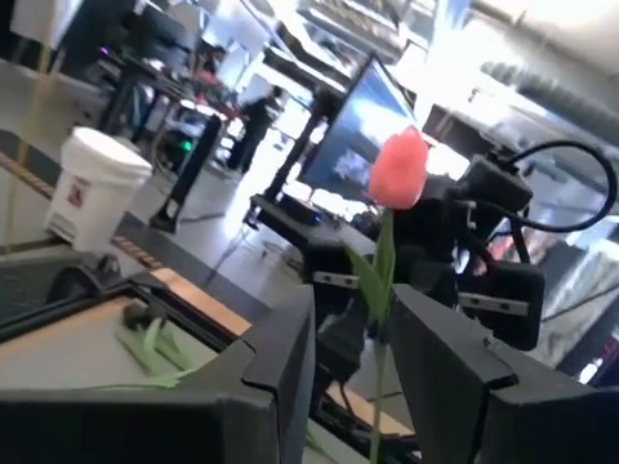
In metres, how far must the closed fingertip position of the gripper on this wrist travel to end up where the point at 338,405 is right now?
0.688

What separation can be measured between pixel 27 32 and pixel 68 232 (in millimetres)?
3776

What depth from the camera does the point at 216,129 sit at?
129.71 inches

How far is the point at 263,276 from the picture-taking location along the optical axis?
11.660 ft

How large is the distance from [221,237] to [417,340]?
3.782 meters

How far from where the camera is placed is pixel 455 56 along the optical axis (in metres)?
4.155

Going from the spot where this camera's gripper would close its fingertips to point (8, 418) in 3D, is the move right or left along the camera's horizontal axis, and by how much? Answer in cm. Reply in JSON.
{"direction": "left", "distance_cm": 3.5}

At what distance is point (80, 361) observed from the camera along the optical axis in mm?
541

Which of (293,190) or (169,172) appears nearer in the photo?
(293,190)

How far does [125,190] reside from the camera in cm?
233.9

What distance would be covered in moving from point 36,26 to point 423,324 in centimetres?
614.3

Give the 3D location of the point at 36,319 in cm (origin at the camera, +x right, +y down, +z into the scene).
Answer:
(-36.6, 11.7, 55.6)

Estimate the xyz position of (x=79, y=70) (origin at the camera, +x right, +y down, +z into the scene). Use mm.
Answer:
(-2751, -1932, 4977)

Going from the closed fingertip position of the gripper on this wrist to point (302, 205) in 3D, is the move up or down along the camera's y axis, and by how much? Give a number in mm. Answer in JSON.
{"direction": "up", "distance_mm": 105}

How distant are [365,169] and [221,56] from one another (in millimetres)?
4018

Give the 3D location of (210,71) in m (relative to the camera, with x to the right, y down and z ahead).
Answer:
(-1.120, -1.818, 4.742)

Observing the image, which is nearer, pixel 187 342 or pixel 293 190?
pixel 187 342

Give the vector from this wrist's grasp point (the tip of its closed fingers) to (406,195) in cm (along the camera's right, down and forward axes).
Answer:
(4.7, -4.2, 13.9)

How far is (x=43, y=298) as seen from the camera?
3.357 ft

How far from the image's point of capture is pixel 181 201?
3372 millimetres

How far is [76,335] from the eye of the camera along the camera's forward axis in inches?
22.88

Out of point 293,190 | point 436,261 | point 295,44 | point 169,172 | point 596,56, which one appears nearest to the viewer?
point 436,261

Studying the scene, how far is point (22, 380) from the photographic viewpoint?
0.472m

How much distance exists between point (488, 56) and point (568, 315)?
2.578 meters

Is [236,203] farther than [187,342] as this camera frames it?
Yes

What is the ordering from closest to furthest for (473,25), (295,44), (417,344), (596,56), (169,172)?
(417,344), (596,56), (473,25), (169,172), (295,44)

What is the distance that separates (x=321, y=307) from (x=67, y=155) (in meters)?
2.359
